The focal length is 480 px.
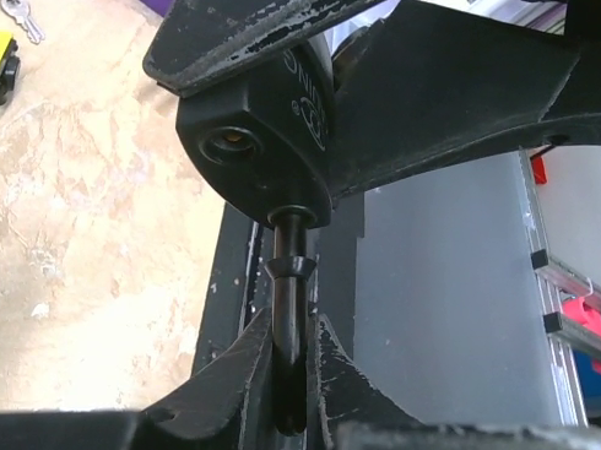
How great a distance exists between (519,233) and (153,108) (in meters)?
0.630

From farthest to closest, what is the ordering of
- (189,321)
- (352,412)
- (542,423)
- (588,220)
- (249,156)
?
(588,220) > (542,423) > (189,321) > (249,156) > (352,412)

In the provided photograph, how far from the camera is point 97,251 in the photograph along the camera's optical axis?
33.9 cm

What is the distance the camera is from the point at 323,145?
0.390 feet

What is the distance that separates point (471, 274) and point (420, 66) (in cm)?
54.4

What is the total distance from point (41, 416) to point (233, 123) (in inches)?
2.64

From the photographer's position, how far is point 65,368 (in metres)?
0.297

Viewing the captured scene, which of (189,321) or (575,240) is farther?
(575,240)

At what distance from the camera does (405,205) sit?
0.600 meters

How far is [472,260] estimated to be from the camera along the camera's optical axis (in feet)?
2.137

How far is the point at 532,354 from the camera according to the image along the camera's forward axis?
2.150 feet

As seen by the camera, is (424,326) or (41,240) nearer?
(41,240)

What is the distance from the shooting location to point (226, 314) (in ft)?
1.264

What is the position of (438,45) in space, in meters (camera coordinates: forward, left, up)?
(0.140, -0.041, 0.053)

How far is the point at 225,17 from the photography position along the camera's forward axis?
8.9 centimetres

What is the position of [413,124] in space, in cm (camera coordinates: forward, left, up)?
(13.4, -3.2, 2.8)

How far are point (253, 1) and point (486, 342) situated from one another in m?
0.592

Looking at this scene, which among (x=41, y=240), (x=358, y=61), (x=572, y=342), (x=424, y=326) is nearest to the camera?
(x=358, y=61)

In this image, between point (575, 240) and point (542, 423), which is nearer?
point (542, 423)

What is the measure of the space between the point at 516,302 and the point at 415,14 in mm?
635

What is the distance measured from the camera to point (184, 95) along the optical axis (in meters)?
0.094

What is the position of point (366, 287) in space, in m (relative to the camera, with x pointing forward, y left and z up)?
(0.490, -0.068, -0.065)

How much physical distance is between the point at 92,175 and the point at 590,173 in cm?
280.1
